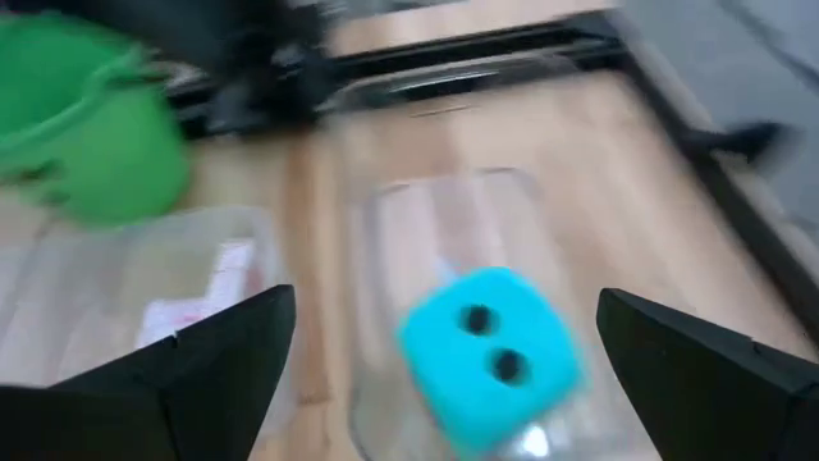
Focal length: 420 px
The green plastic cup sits 30 centimeters from the gripper's fingertips.
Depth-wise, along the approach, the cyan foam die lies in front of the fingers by 8 centimeters.
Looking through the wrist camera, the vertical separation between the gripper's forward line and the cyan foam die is 7 centimeters down.
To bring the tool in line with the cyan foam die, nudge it right.
